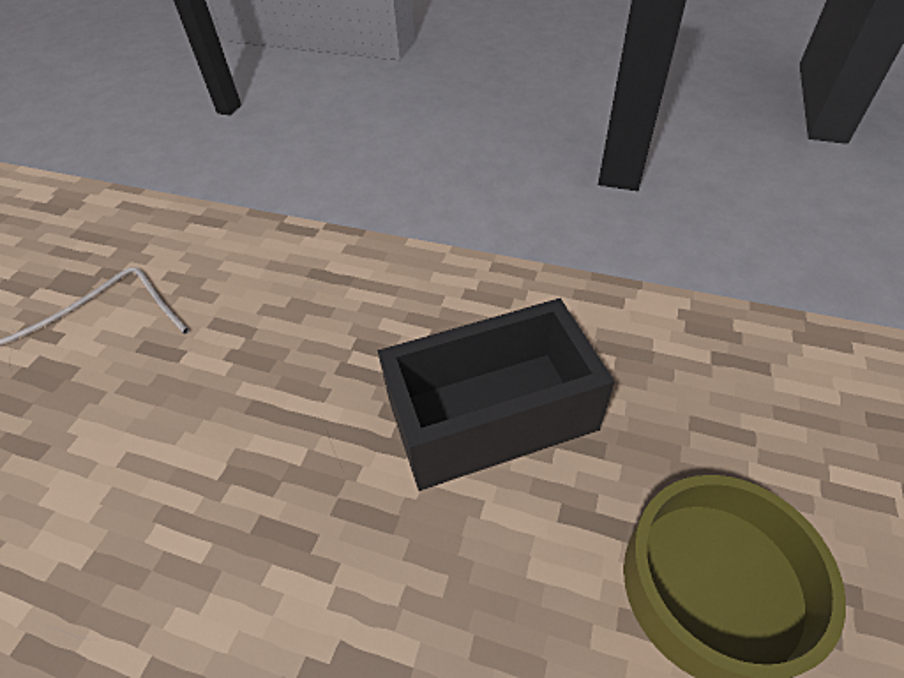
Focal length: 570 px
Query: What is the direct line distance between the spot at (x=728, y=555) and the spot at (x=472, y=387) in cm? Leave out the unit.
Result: 15
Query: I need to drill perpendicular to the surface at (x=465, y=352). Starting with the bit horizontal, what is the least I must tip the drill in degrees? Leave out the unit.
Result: 0
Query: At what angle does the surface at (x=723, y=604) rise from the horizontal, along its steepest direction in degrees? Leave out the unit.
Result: 0
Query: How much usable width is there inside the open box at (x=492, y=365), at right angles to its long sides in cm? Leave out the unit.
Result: 4
